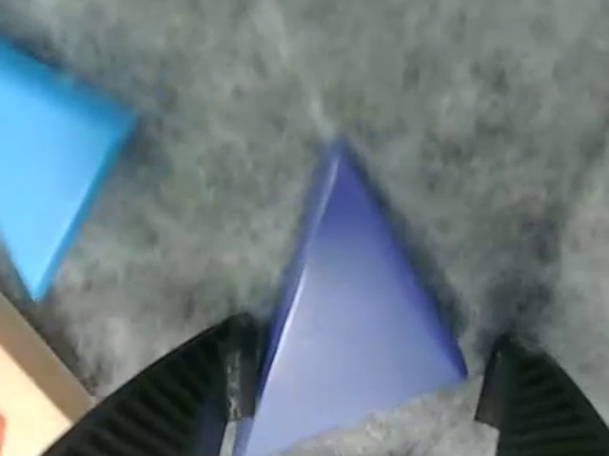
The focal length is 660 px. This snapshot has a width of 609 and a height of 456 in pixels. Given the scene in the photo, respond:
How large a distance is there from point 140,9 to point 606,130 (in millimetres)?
68

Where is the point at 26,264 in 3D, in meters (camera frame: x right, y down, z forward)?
(-0.043, 0.006, 0.101)

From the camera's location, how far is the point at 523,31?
91 mm

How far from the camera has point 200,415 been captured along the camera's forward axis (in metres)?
0.098

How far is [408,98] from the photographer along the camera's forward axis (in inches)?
3.77

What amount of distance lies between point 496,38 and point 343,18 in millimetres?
21

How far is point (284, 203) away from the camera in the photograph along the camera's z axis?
104mm

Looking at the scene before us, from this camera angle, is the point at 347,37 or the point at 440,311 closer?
the point at 347,37

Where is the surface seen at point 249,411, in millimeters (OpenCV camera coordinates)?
(-9, 31, 113)

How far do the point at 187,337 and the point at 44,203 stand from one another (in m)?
0.036

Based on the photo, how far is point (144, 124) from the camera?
0.098 metres

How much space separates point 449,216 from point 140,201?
1.92 inches

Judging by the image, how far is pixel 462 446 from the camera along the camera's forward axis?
0.127 metres

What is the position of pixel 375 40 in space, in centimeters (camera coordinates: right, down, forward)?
(1.0, -2.6, 9.2)

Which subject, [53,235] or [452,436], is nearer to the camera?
[53,235]

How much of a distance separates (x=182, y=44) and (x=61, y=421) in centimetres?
6.7

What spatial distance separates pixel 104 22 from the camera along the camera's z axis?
9.1cm

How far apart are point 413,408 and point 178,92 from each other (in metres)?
0.071

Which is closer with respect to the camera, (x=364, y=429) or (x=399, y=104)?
(x=399, y=104)

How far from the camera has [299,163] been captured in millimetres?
101

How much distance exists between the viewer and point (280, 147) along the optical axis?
0.100 meters
